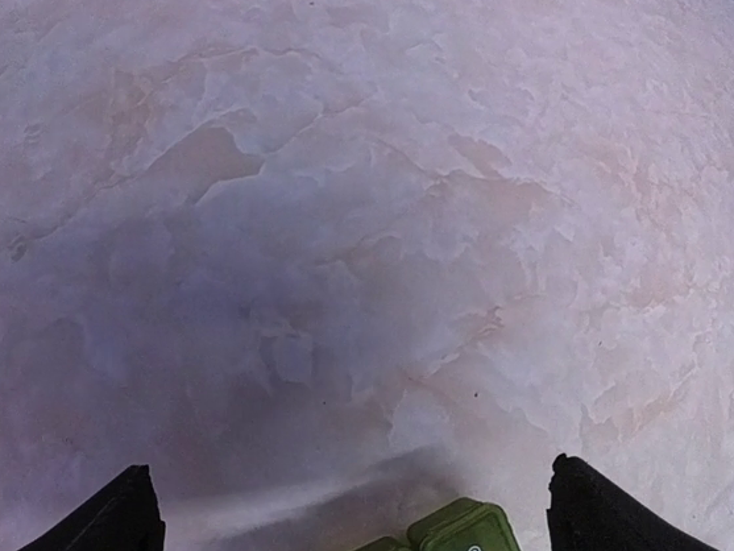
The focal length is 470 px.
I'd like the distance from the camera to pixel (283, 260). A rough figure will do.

16 cm

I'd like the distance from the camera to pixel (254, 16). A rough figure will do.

19 cm

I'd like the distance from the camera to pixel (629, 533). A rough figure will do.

6 cm

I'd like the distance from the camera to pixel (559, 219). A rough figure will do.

19 cm

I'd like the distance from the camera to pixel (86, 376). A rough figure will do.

13 cm

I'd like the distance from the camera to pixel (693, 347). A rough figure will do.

19 cm

